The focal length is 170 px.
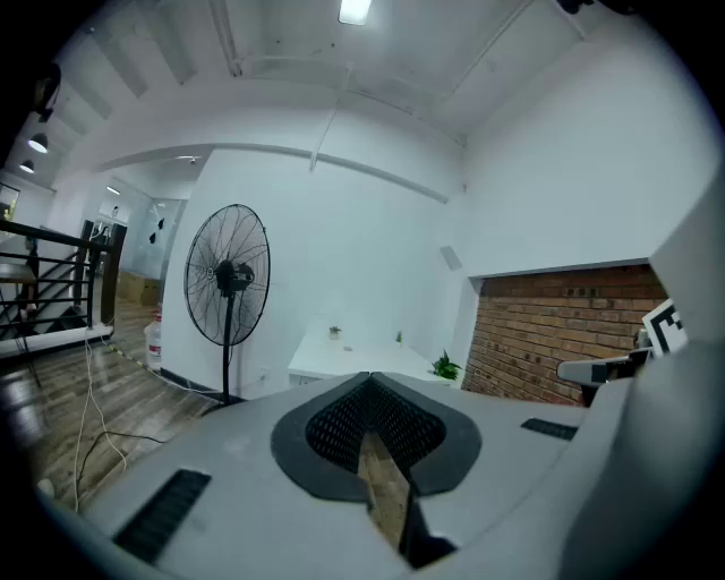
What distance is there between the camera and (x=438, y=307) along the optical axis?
1.39 metres

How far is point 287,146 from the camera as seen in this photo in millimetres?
1075

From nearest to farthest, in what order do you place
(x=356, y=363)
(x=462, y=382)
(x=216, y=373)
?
(x=356, y=363), (x=216, y=373), (x=462, y=382)

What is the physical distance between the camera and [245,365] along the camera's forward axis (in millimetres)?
1050

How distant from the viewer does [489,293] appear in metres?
1.19

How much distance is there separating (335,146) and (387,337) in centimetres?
161.1

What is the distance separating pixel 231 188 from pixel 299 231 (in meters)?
0.71

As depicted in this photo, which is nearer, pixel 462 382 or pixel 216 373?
pixel 216 373

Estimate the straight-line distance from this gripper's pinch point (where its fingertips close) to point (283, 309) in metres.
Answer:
1.18

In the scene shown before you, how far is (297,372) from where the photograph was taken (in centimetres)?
58.4

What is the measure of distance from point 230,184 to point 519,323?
7.733 ft

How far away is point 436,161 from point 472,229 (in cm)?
76.9

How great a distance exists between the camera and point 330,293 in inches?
47.40

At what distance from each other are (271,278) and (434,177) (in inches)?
64.14

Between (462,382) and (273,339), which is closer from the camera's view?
(273,339)

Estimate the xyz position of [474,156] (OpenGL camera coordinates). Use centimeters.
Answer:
(108.8, 133.9, -129.0)

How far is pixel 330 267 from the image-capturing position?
120.8 cm

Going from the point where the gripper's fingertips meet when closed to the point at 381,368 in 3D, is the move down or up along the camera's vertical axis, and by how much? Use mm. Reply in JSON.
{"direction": "down", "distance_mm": 321}

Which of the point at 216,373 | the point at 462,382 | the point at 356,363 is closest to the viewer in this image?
the point at 356,363

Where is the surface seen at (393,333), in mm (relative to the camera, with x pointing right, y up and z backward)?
(217, -344, -1301)

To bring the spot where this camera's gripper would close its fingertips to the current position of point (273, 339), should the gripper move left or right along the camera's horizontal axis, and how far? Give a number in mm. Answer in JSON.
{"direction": "left", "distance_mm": 663}

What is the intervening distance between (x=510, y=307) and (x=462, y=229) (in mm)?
728

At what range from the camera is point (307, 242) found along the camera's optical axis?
1174 mm

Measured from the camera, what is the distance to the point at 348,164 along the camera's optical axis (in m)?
1.22

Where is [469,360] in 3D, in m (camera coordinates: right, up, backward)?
(0.854, -0.587, -1.225)

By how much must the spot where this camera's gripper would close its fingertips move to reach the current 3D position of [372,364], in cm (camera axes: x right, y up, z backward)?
(2.3, -31.7, -69.9)

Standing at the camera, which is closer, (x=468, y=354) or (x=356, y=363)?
(x=356, y=363)
